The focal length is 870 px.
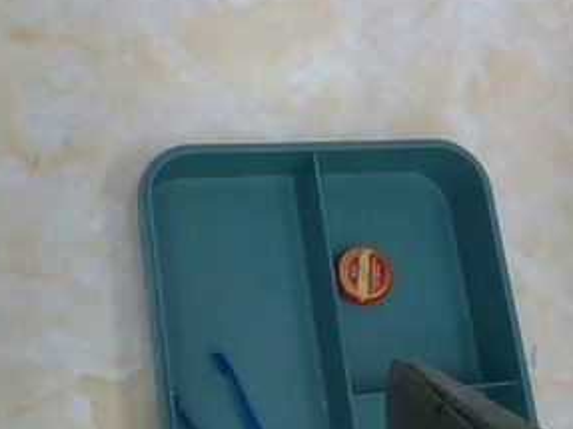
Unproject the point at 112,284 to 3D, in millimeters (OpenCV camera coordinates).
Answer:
(-73, 29, 354)

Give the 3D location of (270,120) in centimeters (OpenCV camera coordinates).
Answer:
(-0.9, -4.3, 40.3)

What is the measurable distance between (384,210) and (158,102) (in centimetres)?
11.3

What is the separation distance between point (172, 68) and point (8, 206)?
10.0 centimetres

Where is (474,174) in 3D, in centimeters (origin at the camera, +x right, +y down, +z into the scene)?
(7.9, -1.7, 40.0)

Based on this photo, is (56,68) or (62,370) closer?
(62,370)

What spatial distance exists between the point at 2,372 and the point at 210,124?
0.144m

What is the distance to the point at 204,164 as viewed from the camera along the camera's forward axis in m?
0.367

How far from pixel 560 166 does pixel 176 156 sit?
0.651 feet

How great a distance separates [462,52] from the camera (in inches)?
17.70

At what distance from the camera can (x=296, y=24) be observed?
1.389 feet

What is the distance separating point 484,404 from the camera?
0.124m

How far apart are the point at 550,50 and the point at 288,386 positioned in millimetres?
226

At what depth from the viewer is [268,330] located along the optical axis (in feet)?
1.213

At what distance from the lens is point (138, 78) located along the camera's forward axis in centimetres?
38.7

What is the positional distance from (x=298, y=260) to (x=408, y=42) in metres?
0.129

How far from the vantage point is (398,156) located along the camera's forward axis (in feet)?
1.310

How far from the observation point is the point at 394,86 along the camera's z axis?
43.1 centimetres

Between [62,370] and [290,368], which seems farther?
[290,368]

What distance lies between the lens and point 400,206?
41.0 cm
